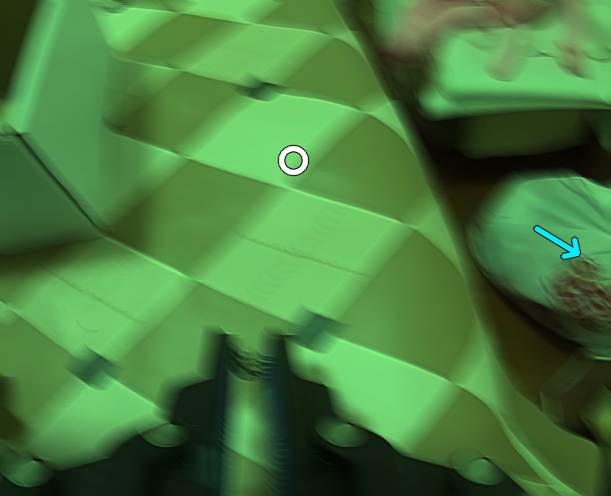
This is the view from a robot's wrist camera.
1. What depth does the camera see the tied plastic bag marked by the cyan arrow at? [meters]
0.467 m
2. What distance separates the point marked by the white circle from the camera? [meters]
0.183 m
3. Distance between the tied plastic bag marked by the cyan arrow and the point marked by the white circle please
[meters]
0.442 m
